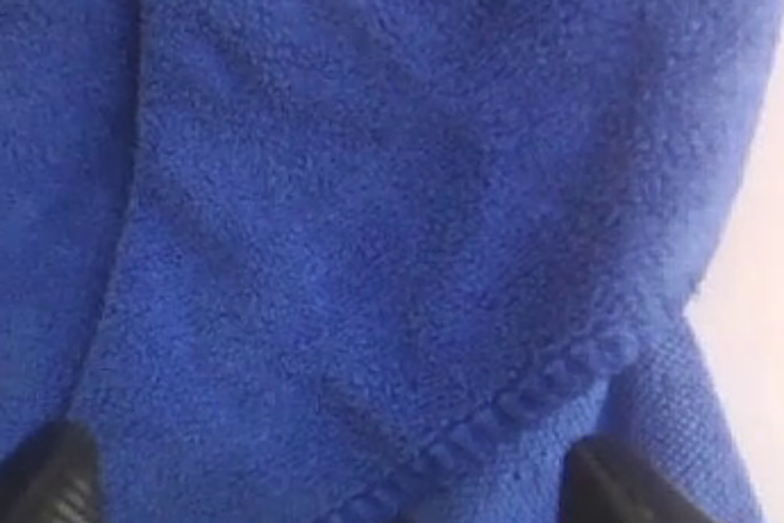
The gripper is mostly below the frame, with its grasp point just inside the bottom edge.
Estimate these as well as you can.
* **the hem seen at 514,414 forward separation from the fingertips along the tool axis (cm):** 3.4
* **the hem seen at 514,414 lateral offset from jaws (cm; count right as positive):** 2.7
